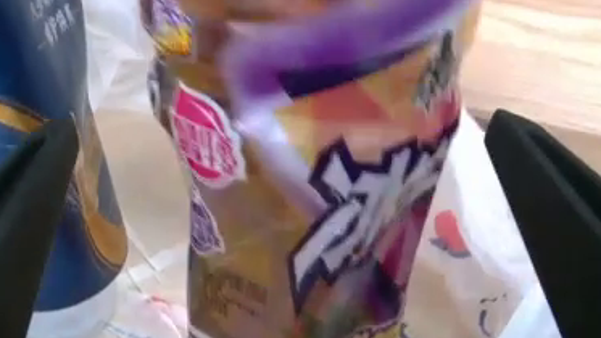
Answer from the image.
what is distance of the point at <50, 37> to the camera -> 5.3 in
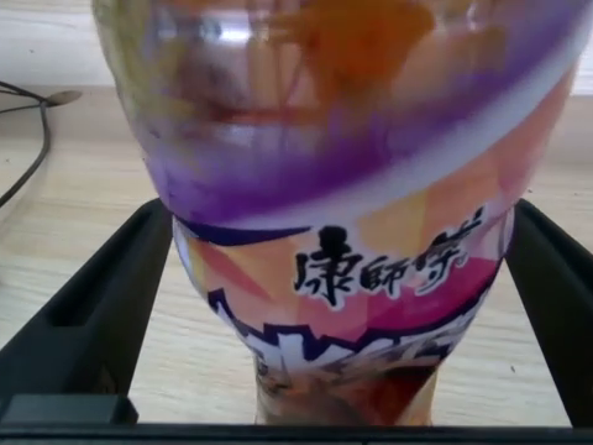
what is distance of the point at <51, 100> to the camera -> 19.5 in
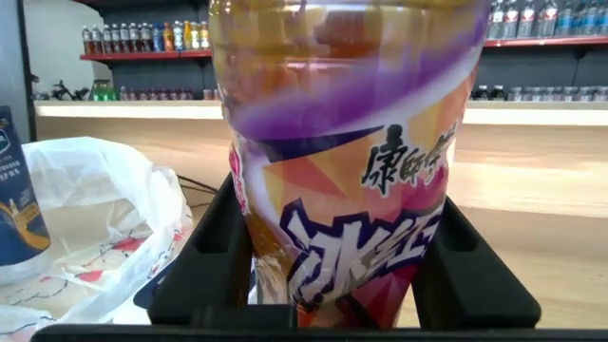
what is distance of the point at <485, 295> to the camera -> 2.6 in
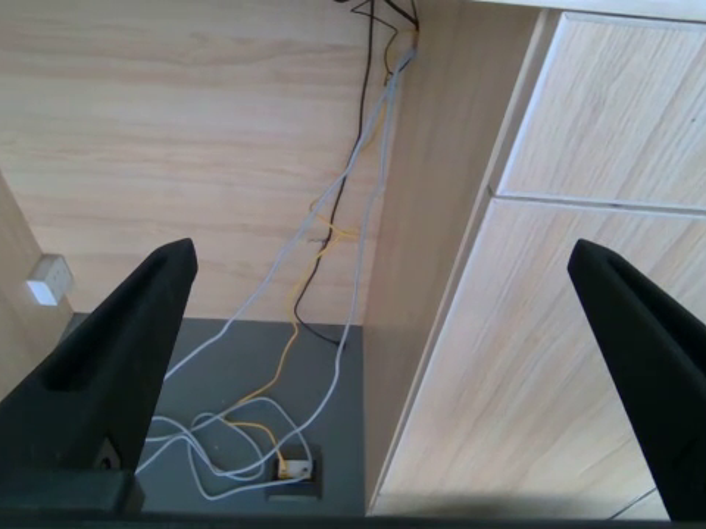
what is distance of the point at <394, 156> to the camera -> 34.0 in
